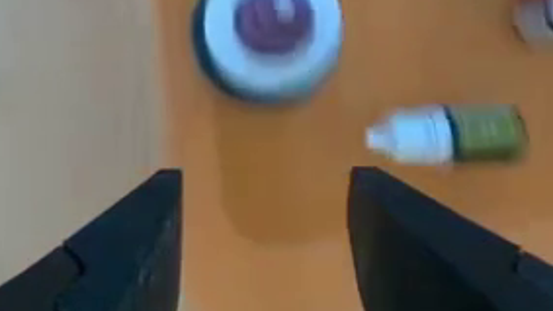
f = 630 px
Q1. Looking at this photo, what's the depth of the mat at (450, 51)?
A1. About 22.6 cm.

Q2. For the point at (79, 173) and the point at (165, 300), which is farther from the camera?
A2. The point at (79, 173).

Q3. I'd like the distance from the camera to the point at (436, 26).
A3. About 22.5 cm.

Q4. Depth estimate for the point at (49, 40), please.
A4. About 21.3 cm.

Q5. Depth to the point at (479, 63), please.
A5. About 22.8 cm.

Q6. Calculate the distance from the mat at (450, 51) to the point at (165, 300).
A6. About 16.4 cm.

Q7. How far is the point at (436, 26) to the point at (49, 40)?
A7. About 13.6 cm.

